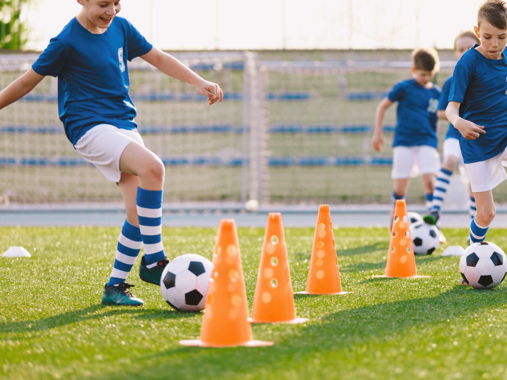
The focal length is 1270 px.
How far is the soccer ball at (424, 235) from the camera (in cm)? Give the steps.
Edges: (410, 235), (443, 235)
Actual span ≈ 27.1 cm
Span in the image = 443 - 410 = 33 px
Depth = focal length · actual span / span in the image = 1270 · 27.1 / 33 = 1042.9 cm
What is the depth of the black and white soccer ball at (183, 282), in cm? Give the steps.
Edges: (187, 253), (187, 312)
Actual span ≈ 27.4 cm
Span in the image = 312 - 253 = 59 px
Depth = focal length · actual span / span in the image = 1270 · 27.4 / 59 = 589.8 cm
